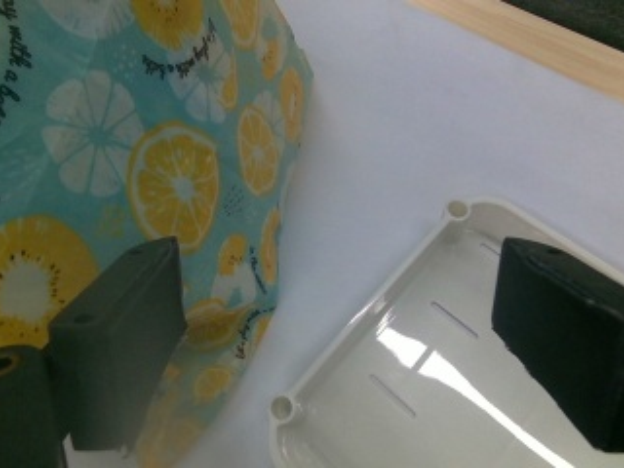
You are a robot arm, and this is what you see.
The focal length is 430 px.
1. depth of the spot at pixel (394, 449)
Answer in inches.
10.0 inches
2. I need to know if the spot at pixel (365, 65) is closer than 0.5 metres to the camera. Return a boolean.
True
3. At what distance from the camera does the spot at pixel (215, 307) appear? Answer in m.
0.197 metres
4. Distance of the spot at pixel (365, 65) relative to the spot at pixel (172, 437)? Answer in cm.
32.9 centimetres
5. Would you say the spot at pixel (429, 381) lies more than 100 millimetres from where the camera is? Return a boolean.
True
